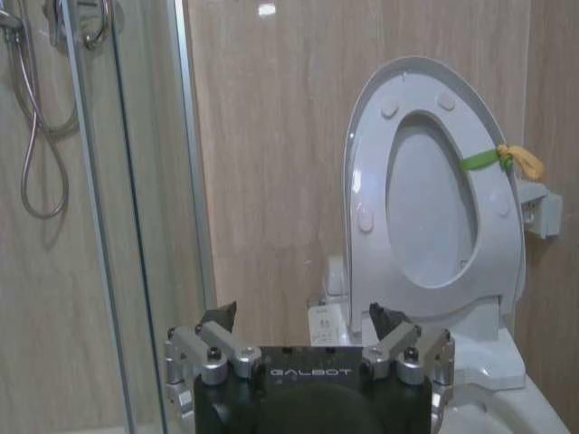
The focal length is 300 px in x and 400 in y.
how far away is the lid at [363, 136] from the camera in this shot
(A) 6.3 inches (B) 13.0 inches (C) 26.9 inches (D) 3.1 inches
C

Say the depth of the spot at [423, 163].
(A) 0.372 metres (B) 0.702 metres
B

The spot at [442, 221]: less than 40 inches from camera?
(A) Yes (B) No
A

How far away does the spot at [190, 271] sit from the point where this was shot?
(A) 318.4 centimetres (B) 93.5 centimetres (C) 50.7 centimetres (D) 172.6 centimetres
B

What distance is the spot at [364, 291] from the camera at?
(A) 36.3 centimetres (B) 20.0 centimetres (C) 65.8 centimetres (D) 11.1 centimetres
C

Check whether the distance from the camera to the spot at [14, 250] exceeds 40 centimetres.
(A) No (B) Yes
B

